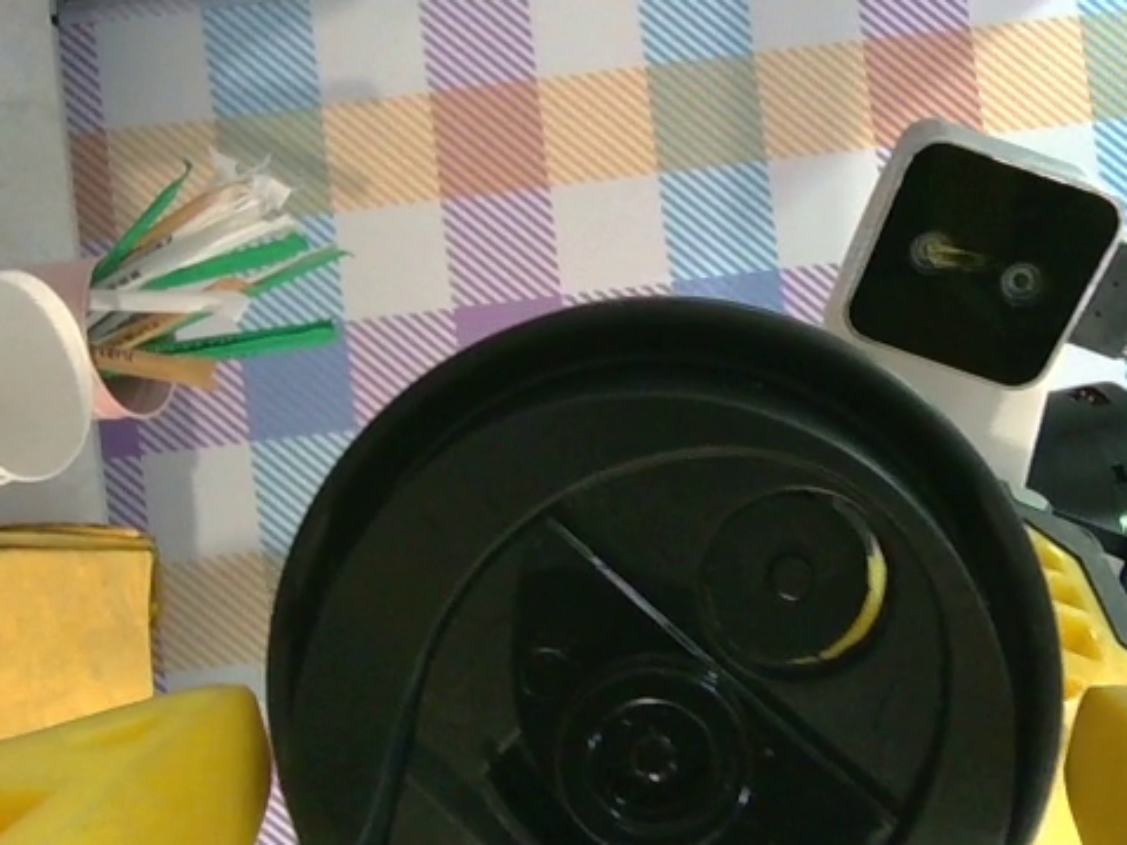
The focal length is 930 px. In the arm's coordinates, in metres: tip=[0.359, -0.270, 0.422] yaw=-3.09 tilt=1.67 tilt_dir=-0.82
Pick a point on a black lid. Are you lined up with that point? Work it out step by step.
Black lid: at (664, 650)
Going straight down, the gripper lands at: (541, 756)
Error right in the picture ≈ -0.007 m, after correcting for the viewing angle (in raw pixels, the point is right of the landing spot)
Error up in the picture ≈ -0.005 m, after correcting for the viewing angle (in raw pixels, the point is above the landing spot)
Picture right, in the arm's axes = (cos(yaw), sin(yaw)) = (cos(-3.09), sin(-3.09)) = (-0.999, -0.052)
Picture up, in the arm's axes = (-sin(yaw), cos(yaw)) = (0.052, -0.999)
Move = error right × picture right + error up × picture up = -0.007 × (-0.999, -0.052) + (-0.005) × (0.052, -0.999) = (0.007, 0.005) m
Goal = tip + move = (0.359, -0.270) + (0.007, 0.005) = (0.366, -0.265) m
Distance to move = √(0.007² + 0.005²) = 0.009 m
Lined up (within 0.02 m)? 0.009 < 0.02, so yes
